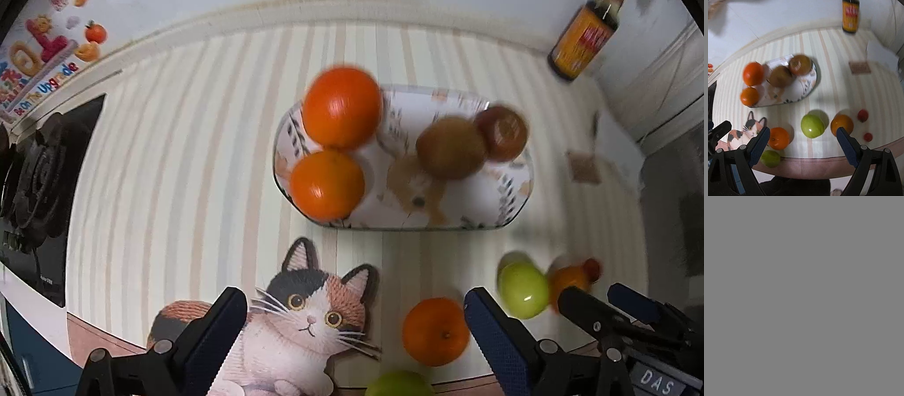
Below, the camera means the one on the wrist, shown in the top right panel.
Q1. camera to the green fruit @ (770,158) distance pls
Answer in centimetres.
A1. 19.4 cm or so.

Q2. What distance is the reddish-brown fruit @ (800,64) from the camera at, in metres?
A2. I'd say 0.223 m.

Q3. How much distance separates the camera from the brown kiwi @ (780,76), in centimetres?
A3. 22.7 cm from the camera.

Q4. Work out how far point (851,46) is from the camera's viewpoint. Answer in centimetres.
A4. 27.9 cm or so.

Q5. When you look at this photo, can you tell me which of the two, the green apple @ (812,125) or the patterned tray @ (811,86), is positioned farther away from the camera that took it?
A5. The patterned tray is farther.

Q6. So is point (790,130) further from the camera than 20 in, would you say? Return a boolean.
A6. false

